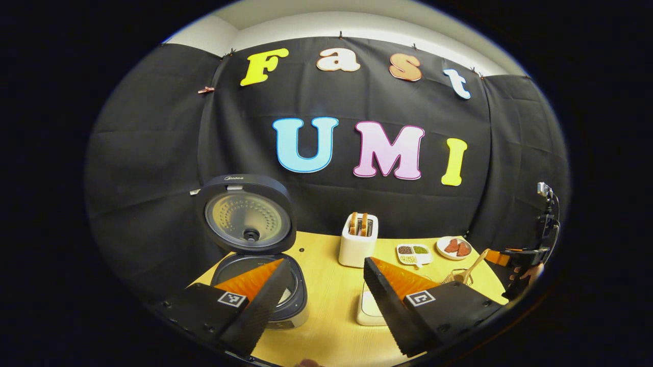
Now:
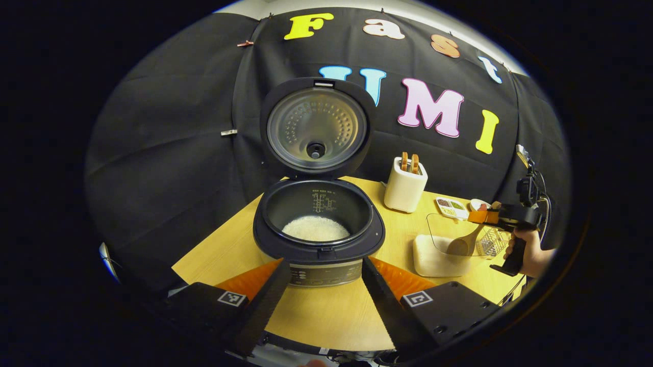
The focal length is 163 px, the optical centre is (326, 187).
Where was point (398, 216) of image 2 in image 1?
[351, 272]
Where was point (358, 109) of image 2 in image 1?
[275, 204]
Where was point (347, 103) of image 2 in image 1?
[263, 200]
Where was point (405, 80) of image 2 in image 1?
[358, 125]
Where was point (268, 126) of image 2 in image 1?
[206, 216]
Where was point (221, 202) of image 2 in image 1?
[198, 253]
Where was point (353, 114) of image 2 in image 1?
[272, 208]
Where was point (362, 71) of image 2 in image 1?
[314, 121]
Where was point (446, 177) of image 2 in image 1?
[410, 221]
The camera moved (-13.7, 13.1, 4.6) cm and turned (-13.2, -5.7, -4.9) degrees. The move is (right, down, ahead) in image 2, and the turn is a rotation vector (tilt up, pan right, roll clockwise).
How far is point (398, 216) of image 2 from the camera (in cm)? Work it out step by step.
In image 1: (351, 272)
Lens distortion: too large to triangulate
Depth by eye ≈ 53.8 cm
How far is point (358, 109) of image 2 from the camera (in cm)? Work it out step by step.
In image 1: (275, 204)
Lens distortion: too large to triangulate
Depth by eye ≈ 28.7 cm
